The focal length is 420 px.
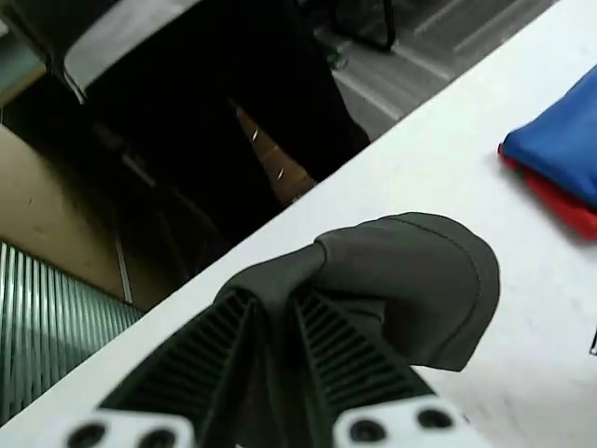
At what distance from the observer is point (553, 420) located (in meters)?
0.309

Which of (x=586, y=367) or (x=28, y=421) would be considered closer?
(x=586, y=367)

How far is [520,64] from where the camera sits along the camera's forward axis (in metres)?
0.492

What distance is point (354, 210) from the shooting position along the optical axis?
48.3 centimetres

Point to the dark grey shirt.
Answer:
[410,281]

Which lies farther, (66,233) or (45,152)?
(45,152)

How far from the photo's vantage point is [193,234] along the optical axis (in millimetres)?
1712

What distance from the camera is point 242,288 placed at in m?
0.122

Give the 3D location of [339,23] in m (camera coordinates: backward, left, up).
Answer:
(-1.885, -0.184, 0.891)

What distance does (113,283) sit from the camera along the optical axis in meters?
1.214

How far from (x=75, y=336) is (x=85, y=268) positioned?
28.9 cm

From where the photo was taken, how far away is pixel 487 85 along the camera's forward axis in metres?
0.498

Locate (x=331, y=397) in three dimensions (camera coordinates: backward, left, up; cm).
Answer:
(-8.4, -0.7, -3.4)

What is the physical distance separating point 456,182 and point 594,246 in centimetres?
13.7

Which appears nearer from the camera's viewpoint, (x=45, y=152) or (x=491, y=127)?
(x=491, y=127)

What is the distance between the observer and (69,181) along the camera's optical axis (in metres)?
1.474

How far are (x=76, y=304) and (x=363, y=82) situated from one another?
4.104 feet

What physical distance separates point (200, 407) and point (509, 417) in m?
0.320
